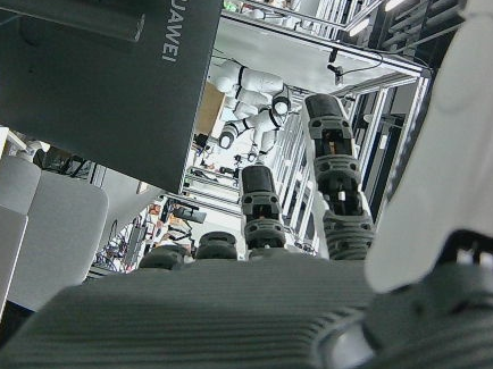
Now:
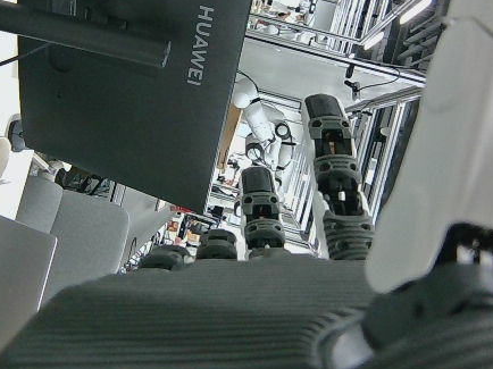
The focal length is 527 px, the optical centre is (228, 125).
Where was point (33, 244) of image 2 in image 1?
[4, 223]
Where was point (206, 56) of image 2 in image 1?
[181, 31]
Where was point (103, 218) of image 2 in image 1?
[82, 200]
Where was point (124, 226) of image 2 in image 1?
[103, 208]
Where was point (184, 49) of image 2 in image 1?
[159, 23]
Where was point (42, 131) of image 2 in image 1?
[14, 107]
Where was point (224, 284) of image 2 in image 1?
on the gripper
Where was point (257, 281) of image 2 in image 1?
on the gripper
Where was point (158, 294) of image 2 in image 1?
on the gripper
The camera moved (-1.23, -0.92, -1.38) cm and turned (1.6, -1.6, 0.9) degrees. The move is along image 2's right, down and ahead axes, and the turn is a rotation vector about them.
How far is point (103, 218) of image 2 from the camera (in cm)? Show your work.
Same point in image 1: (82, 200)
Lens distortion: small
Corrected for the turn = (82, 200) rotated by (-1.6, 1.6, -0.9) degrees = (98, 217)
Shift in x = 98 − 103 = -5 px, too small to triangulate
Depth ≈ 180.8 cm
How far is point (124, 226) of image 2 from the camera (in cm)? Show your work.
Same point in image 1: (103, 208)
Lens distortion: small
Corrected for the turn = (103, 208) rotated by (-1.6, 1.6, -0.9) degrees = (119, 224)
Shift in x = 119 − 124 = -5 px, too small to triangulate
Depth ≈ 181.6 cm
